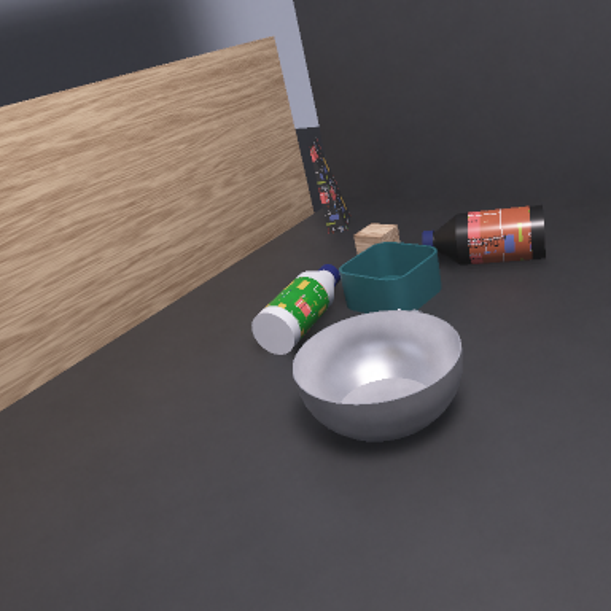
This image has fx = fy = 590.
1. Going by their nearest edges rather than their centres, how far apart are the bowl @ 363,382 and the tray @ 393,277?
92 mm.
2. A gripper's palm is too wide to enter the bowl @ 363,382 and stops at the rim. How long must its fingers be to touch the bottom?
59 mm.
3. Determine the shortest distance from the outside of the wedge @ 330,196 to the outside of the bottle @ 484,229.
214 mm.
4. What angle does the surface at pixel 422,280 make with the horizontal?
90°.
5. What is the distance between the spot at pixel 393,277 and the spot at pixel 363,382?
231 mm.
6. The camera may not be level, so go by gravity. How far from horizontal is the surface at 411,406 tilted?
86°.
